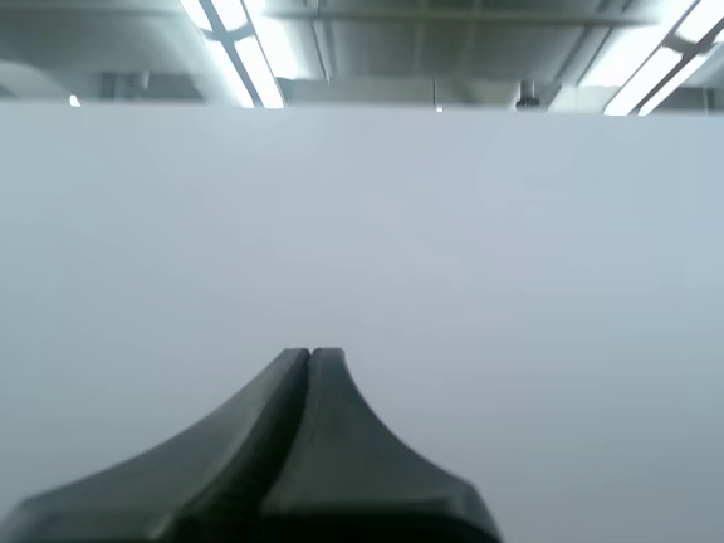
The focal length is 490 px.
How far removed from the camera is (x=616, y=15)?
195.7 centimetres

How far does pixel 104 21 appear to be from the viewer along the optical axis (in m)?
2.332

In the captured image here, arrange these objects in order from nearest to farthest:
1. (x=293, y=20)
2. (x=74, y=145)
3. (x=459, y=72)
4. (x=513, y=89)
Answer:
(x=74, y=145) < (x=293, y=20) < (x=459, y=72) < (x=513, y=89)

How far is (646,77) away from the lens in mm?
2117

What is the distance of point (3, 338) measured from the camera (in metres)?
0.441

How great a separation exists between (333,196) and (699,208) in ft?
1.066

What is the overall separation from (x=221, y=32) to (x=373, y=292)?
2055 mm

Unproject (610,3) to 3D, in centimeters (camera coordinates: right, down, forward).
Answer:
(98.8, -106.9, 189.2)

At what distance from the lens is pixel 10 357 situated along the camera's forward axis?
439 mm

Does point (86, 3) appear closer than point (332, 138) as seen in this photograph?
No

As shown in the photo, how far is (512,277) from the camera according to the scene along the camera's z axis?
424mm

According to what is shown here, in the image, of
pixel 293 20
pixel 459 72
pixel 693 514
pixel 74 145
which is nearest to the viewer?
pixel 693 514

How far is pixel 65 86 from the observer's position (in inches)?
128.59

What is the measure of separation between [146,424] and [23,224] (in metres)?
0.220

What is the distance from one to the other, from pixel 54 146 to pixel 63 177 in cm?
3.4

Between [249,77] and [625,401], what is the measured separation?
238.6cm

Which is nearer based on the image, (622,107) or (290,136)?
(290,136)

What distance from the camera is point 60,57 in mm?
2700

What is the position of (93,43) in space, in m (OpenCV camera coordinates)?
(-1.392, -1.186, 2.528)

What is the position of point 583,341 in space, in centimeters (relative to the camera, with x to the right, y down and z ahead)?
(18.9, 5.9, 41.0)

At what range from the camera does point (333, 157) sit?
0.454 meters

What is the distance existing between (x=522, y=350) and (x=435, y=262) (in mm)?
105
